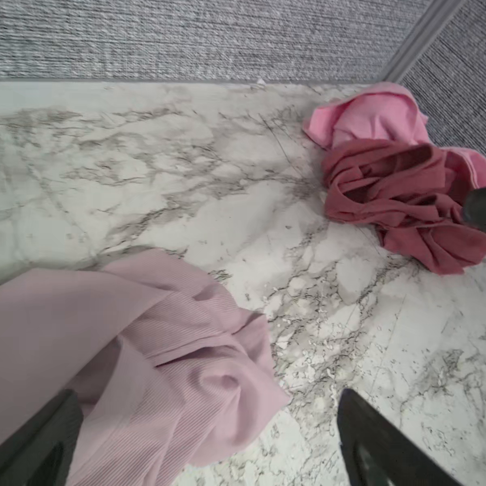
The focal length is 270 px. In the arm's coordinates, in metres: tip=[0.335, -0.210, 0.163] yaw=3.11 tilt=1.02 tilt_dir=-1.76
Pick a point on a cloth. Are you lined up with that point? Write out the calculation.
Cloth: pixel (398, 183)
Going straight down, the gripper lands at: (161, 415)
Offset right in the picture ≈ 0.276 m
Offset up in the picture ≈ 0.238 m
Picture right, in the arm's axes = (cos(yaw), sin(yaw)) = (cos(3.11), sin(3.11)) = (-1.000, 0.032)
Picture up, in the arm's axes = (-sin(yaw), cos(yaw)) = (-0.032, -1.000)
Move = offset right * picture right + offset up * picture up = 0.276 * (-1.000, 0.032) + 0.238 * (-0.032, -1.000) = (-0.284, -0.229) m
Goal = tip + move = (0.335, -0.210) + (-0.284, -0.229) = (0.051, -0.439) m
Distance to move = sqrt((-0.284)^2 + (-0.229)^2) = 0.365 m
Lined up (within 0.02 m)? 0.365 >= 0.02, so no
